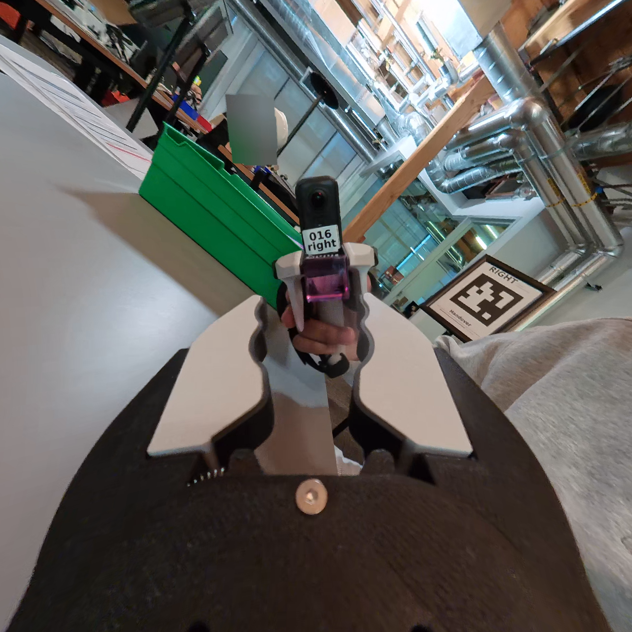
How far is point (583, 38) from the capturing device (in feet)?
7.184

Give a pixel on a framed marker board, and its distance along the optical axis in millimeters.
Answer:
(485, 297), 882 millimeters

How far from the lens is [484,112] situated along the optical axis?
2.829m

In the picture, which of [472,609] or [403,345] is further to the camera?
[403,345]

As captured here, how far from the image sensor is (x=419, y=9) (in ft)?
9.809

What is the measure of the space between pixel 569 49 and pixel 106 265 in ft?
12.652

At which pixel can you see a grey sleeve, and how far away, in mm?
(547, 393), 276 mm

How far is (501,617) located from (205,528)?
4.6 centimetres

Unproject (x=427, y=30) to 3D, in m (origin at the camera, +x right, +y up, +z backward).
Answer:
(0.936, 2.407, -2.235)

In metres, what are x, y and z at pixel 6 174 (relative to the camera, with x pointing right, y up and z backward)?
(-0.255, 0.117, -0.218)

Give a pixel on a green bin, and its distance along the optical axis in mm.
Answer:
[212, 205], 375 mm

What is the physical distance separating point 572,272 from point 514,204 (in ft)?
3.586

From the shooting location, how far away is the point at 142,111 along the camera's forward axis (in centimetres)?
95.5

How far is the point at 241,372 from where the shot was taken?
82 mm

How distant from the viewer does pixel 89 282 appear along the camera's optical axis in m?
0.196

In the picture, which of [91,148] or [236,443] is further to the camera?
[91,148]

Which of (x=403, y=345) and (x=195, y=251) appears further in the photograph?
(x=195, y=251)

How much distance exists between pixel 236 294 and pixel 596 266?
3.354m

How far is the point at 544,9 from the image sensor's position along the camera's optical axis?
224.8cm

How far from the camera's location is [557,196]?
237.0 cm
